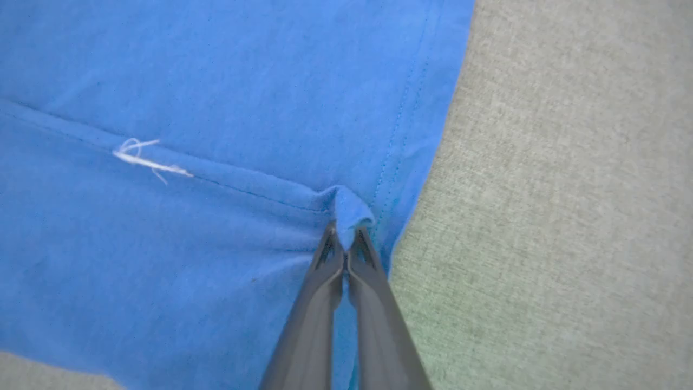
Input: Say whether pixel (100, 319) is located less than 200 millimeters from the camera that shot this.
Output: yes
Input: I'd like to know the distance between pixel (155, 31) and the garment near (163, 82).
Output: 24 millimeters
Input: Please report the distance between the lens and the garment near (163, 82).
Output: 109 millimeters
